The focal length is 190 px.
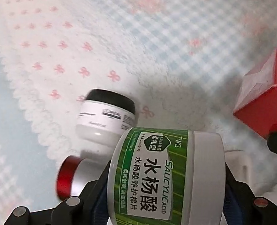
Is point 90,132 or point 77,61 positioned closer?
point 90,132

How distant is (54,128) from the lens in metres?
0.243

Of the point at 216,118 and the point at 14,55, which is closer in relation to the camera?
the point at 216,118

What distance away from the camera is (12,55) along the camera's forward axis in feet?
0.968

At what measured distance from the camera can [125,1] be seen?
0.300 m

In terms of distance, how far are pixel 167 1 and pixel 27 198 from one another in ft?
1.218

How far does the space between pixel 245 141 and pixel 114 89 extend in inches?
6.99

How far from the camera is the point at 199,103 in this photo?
0.756ft

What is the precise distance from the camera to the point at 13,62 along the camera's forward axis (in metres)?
0.289

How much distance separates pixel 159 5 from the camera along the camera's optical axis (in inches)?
11.36

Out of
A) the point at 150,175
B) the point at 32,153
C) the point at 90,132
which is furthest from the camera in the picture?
the point at 32,153

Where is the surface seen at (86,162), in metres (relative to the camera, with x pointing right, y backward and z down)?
(-0.052, -0.183, 0.048)

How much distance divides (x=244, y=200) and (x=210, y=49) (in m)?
0.229

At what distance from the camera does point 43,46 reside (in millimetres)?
289

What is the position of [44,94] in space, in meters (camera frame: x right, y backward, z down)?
(-0.138, -0.260, -0.026)

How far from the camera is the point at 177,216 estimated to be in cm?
8.5

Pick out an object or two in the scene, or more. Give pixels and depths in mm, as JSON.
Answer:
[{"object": "bedspread", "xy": [167, 17], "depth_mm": 279}, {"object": "red-capped bottle", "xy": [72, 179], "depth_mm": 167}, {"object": "green jar", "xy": [164, 184], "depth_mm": 89}, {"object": "black-lidded jar", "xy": [106, 119], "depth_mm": 197}]

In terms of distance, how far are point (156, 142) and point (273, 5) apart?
38.3cm
